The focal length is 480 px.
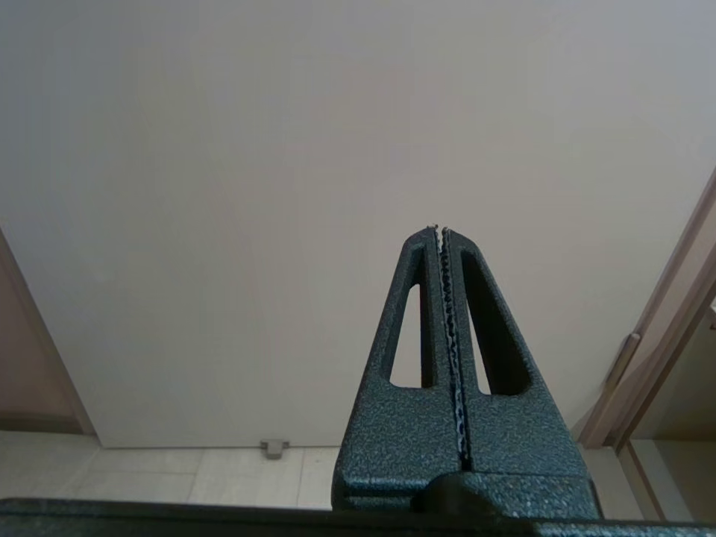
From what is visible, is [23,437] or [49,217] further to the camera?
[23,437]

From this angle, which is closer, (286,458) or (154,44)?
(154,44)

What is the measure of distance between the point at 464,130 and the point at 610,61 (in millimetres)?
171

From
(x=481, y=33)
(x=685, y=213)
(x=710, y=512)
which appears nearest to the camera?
(x=481, y=33)

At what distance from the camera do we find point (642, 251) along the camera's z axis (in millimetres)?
653

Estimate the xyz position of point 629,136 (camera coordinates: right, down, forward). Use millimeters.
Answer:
(324, -157, 551)

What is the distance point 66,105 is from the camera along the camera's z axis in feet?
1.850

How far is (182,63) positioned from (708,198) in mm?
659

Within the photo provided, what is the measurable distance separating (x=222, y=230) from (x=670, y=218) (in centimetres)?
59.9

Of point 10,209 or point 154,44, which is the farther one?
point 10,209

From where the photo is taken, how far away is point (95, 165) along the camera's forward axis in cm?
60.7

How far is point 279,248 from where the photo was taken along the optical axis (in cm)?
67.1

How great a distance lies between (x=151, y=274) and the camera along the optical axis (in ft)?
2.315

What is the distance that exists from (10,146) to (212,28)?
0.971 feet

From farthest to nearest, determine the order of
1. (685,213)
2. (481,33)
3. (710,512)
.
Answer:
(710,512) → (685,213) → (481,33)

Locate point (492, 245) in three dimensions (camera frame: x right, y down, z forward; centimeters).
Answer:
(18.6, -3.1, 65.6)

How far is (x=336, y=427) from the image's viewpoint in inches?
36.14

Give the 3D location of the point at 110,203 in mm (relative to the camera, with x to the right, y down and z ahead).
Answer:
(-315, -83, 638)

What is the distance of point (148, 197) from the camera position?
630 mm

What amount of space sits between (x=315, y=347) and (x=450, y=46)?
19.30 inches

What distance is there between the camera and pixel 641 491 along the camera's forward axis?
2.804 ft

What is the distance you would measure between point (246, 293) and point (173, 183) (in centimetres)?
18.9

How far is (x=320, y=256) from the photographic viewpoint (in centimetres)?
67.8
